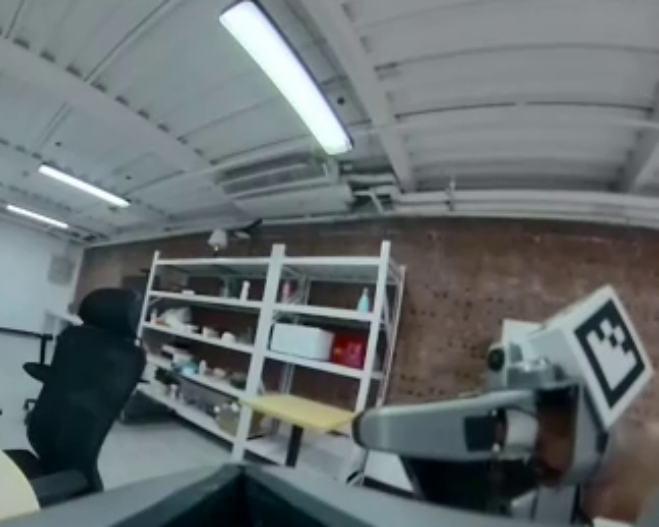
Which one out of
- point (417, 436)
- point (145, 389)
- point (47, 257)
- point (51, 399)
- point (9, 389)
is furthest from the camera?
point (47, 257)

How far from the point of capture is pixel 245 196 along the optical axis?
3.102m

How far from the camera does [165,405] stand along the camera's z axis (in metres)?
2.690

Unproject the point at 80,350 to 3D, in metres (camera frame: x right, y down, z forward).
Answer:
(-0.890, 0.299, 0.828)

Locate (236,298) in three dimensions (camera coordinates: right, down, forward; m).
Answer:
(-0.966, 0.355, 3.123)

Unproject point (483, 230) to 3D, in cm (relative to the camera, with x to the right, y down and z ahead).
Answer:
(133.4, -30.0, 272.8)

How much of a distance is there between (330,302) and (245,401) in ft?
4.913

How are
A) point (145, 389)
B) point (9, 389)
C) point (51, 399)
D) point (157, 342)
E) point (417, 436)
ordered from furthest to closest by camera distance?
point (157, 342) > point (145, 389) > point (9, 389) > point (51, 399) > point (417, 436)

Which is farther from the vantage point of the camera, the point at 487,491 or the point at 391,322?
the point at 391,322

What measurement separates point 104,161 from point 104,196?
0.431 meters

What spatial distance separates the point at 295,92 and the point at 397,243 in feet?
5.638

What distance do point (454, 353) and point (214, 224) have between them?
3.291 metres

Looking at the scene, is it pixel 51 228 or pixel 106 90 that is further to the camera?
pixel 51 228

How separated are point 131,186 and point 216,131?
6.467 ft

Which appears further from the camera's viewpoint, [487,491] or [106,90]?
[106,90]

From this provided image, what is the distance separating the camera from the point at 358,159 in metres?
2.894

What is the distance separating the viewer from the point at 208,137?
2.669m

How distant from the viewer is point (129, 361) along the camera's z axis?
0.798 meters

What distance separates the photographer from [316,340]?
2.342m

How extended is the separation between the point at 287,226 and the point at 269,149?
0.995m

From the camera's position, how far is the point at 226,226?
154.23 inches

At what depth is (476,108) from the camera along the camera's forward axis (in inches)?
81.34

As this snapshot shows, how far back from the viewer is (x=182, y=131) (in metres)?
2.565
